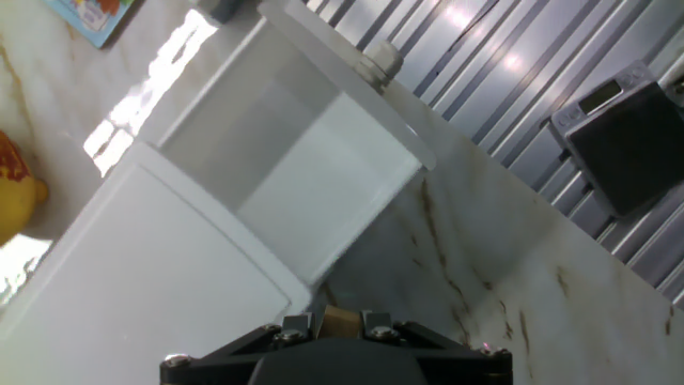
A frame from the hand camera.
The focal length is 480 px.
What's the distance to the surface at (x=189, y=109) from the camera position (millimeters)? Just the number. 351
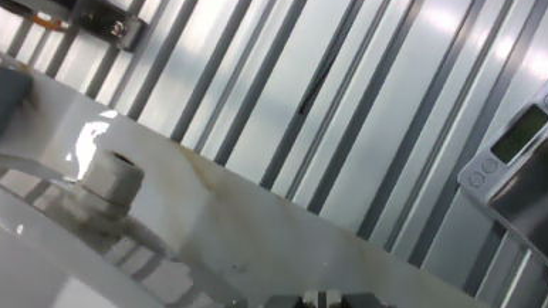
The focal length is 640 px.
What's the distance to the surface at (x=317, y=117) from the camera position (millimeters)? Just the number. 469
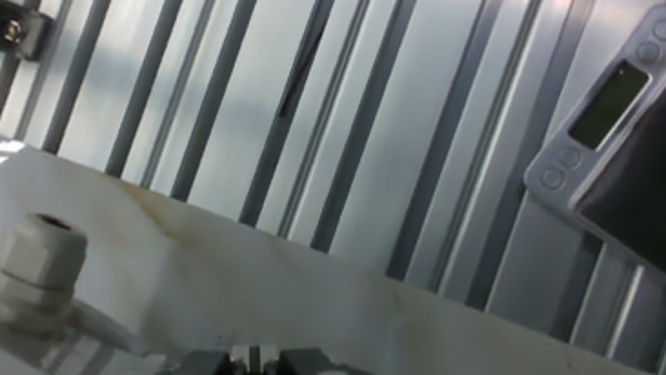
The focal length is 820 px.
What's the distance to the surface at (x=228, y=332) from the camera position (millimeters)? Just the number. 427
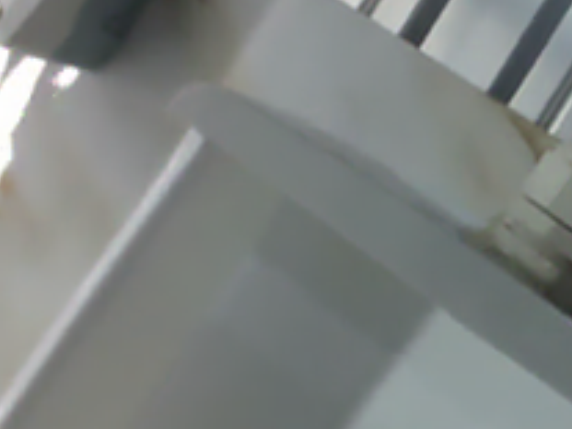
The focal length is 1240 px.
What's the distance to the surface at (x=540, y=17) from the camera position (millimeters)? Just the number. 455
